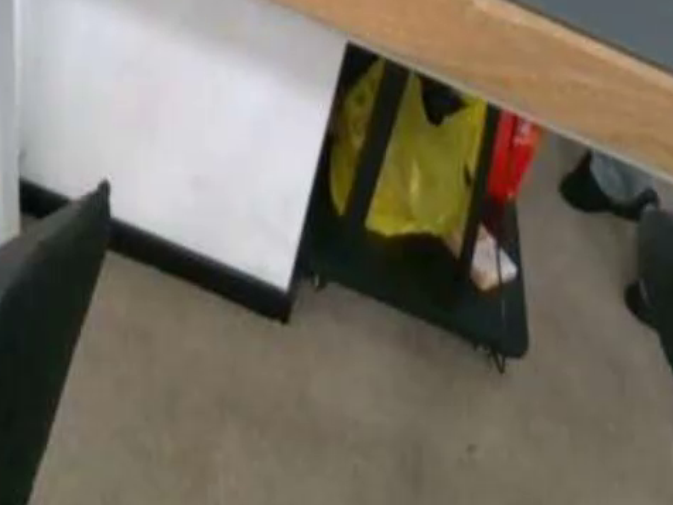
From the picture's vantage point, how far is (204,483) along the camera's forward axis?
1011 mm

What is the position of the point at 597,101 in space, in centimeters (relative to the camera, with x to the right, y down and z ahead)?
(8.4, -3.7, 22.5)

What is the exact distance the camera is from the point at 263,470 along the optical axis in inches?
41.27

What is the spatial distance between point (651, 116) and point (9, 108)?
40.49 inches

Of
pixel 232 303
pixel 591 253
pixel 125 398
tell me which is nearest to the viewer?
pixel 125 398

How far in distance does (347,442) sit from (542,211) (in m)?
0.799

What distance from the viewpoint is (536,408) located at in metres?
1.275

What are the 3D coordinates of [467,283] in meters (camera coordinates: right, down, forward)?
(0.245, 0.044, 1.321)

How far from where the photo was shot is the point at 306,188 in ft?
3.724

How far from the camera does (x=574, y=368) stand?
54.14 inches

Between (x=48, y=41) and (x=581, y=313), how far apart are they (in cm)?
111.4

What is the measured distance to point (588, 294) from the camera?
1.545 meters

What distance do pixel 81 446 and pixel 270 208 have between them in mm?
404

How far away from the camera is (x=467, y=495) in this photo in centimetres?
111.5

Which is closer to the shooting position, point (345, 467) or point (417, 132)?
point (345, 467)

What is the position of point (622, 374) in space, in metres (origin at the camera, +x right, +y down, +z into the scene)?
(0.572, 0.183, 1.411)

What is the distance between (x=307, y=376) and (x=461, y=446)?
27.2cm

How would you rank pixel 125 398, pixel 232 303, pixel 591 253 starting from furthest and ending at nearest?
pixel 591 253
pixel 232 303
pixel 125 398

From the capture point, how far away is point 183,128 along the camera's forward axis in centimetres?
110.6

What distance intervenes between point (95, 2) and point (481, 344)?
779mm

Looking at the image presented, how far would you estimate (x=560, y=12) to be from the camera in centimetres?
22.4

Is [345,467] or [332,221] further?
[332,221]
